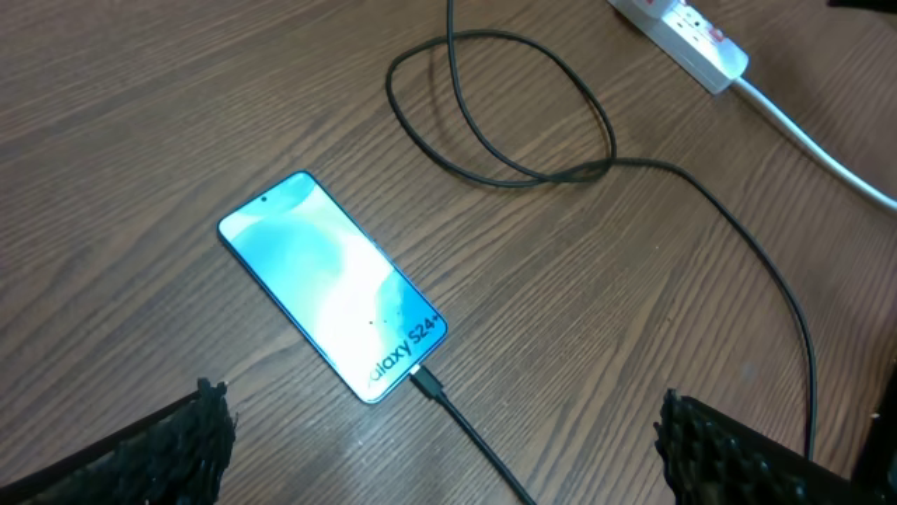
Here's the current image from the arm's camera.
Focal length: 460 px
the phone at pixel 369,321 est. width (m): 0.074
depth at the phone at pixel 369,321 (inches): 11.8
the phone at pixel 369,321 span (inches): 6.2
